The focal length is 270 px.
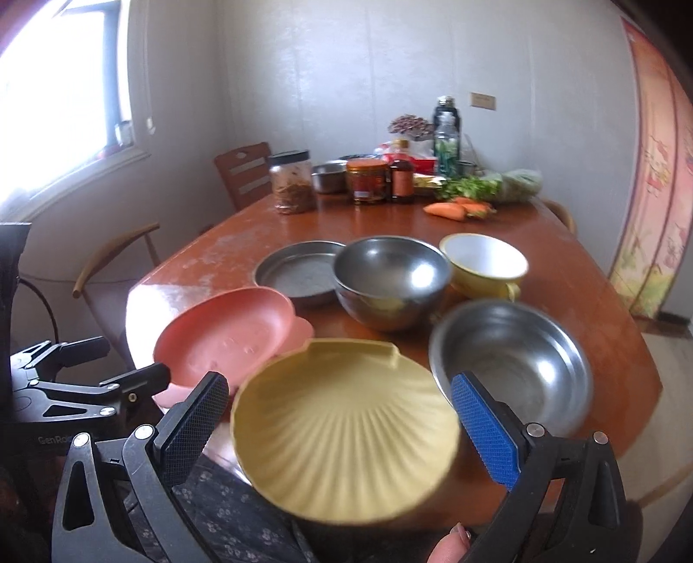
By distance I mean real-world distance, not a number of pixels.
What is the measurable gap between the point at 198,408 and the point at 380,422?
13.6cm

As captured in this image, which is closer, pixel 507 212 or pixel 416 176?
pixel 507 212

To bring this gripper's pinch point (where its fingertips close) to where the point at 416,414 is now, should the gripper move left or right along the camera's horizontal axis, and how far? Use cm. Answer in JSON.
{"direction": "right", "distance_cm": 5.4}

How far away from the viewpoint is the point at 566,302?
0.877ft

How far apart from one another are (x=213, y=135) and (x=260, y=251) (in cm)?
126.2

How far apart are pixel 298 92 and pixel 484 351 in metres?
1.455

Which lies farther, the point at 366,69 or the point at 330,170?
the point at 366,69

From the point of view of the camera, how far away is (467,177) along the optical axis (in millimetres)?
761

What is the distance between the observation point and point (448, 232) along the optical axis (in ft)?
1.459

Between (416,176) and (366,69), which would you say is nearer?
(416,176)

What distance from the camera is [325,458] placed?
0.510 feet

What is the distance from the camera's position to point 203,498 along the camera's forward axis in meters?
0.229

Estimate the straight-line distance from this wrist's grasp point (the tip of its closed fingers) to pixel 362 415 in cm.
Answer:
7.6

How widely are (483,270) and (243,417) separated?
32.5 cm

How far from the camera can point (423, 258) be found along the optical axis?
273mm

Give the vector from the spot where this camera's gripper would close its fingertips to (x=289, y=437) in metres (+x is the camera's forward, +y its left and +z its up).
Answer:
(0.039, 0.038, -0.064)

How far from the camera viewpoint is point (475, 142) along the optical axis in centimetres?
100.3

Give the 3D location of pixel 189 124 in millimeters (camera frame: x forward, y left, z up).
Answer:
(994, 781, 875)

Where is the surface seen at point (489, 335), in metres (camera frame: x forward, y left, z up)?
(0.219, -0.136, -0.036)

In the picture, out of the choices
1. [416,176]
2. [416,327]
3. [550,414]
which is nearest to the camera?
[550,414]

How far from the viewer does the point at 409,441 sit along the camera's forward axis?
6.40 inches

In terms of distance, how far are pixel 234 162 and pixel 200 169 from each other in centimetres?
23.2

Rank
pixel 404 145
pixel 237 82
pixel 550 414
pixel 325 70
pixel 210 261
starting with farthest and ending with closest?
pixel 237 82 → pixel 325 70 → pixel 404 145 → pixel 210 261 → pixel 550 414

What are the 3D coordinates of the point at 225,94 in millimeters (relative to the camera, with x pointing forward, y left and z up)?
(1134, 688, 1194)

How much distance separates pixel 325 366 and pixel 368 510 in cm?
12.2

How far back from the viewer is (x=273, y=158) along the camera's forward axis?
508 millimetres

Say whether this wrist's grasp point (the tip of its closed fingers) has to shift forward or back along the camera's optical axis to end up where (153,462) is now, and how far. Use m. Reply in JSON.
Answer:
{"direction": "back", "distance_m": 0.079}
